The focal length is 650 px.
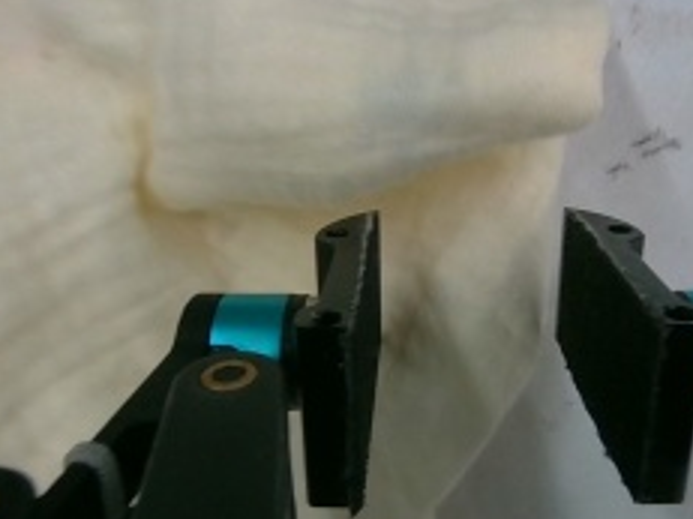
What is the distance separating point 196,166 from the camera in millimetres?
145

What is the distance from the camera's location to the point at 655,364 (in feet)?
0.23

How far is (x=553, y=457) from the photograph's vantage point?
0.11 meters

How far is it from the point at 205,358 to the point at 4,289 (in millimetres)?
92

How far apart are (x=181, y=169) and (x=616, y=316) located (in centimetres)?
10.2

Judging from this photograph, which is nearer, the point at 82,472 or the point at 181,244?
the point at 82,472

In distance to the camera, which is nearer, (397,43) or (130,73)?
(397,43)

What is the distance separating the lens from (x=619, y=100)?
0.13 m

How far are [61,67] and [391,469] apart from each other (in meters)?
0.13

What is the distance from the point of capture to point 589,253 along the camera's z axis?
0.09m

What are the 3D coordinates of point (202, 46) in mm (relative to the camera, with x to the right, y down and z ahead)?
(-33, -50, 154)

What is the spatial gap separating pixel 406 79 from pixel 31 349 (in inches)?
3.78

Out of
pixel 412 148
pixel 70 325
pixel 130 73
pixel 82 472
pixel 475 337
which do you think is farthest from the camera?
pixel 130 73

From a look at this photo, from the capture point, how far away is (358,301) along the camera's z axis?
0.08 metres

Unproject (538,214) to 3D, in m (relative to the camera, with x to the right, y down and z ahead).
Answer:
(0.033, -0.008, 0.110)

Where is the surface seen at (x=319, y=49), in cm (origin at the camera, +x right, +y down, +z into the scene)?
(-0.6, -4.7, 14.5)

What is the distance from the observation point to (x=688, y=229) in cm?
11.9

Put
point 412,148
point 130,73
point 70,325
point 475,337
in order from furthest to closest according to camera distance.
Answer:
point 130,73
point 70,325
point 412,148
point 475,337

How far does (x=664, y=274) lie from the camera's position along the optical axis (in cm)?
11.7

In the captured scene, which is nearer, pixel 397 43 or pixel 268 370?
pixel 268 370

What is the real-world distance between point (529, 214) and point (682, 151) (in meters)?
0.04

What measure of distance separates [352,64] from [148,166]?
0.06 m

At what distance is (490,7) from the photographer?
0.14 metres
